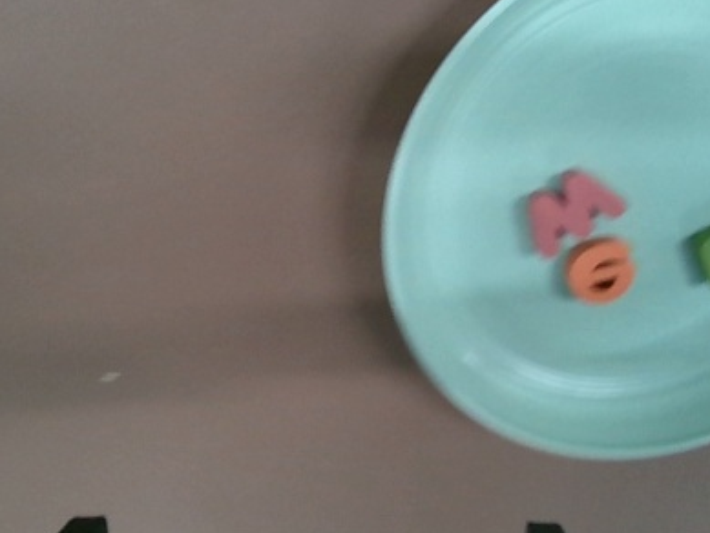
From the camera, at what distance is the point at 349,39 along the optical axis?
0.241 metres

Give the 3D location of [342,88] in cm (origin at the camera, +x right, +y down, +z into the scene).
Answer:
(-0.4, -6.2, 24.8)

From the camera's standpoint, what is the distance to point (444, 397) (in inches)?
11.81

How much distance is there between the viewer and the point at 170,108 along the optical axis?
248mm

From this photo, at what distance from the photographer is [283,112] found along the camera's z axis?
0.250 m

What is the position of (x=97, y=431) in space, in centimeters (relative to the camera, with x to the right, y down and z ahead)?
(-10.9, 7.0, 30.0)

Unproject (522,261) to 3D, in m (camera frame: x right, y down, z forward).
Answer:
(0.065, -0.002, 0.271)

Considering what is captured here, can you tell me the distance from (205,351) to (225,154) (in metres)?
0.082

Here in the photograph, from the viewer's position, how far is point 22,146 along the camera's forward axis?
0.252 metres

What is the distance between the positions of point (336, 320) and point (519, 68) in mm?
117

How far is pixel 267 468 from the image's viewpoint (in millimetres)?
311

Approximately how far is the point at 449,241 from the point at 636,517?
175 millimetres

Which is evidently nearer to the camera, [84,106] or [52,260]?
[84,106]

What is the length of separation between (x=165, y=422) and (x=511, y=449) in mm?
152

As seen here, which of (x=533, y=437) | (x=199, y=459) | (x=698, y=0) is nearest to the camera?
(x=698, y=0)

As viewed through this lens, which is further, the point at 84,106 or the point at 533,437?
the point at 533,437

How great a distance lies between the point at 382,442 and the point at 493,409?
0.186 ft

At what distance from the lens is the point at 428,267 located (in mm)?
261

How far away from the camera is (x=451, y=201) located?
0.257m

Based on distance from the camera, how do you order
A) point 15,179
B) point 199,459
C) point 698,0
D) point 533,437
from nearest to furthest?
1. point 698,0
2. point 15,179
3. point 533,437
4. point 199,459

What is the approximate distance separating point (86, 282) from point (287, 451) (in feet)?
0.363

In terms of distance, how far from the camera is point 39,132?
250 mm
